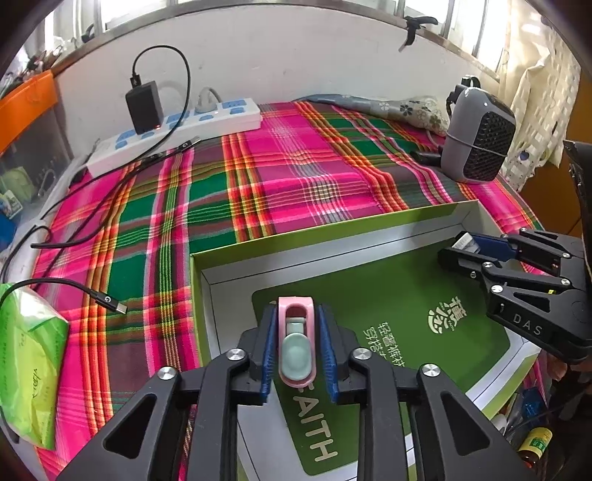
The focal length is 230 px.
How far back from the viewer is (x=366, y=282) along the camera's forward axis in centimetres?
14.7

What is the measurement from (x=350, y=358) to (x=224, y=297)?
0.294ft

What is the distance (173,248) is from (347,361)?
0.143 m

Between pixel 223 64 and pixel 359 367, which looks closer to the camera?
pixel 359 367

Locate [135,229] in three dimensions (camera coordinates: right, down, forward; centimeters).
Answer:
(-13.9, -1.9, 16.4)

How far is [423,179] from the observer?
0.219 m

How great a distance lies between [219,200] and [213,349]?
122 millimetres

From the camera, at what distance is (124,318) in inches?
4.75

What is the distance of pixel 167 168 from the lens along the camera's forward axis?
21.5cm

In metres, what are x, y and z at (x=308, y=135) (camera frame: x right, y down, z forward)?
(0.017, -0.150, 0.265)

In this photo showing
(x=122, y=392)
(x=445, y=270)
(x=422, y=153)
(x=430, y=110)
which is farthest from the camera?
(x=430, y=110)

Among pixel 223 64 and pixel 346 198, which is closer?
pixel 346 198

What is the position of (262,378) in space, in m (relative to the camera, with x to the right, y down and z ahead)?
(-0.011, 0.043, 0.068)

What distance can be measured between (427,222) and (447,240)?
0.037 meters

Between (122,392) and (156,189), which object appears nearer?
(122,392)

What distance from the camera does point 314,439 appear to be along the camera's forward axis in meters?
0.090

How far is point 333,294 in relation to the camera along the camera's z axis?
14.1 centimetres

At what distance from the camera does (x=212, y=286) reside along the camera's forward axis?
13.8 cm

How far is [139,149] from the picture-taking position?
0.219 m

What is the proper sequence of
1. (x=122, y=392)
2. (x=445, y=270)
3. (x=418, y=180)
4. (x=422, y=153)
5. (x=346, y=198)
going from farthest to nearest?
1. (x=422, y=153)
2. (x=418, y=180)
3. (x=346, y=198)
4. (x=445, y=270)
5. (x=122, y=392)

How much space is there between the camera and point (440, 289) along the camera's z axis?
146mm

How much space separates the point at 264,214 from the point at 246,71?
0.304 m

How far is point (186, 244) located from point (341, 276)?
0.114m
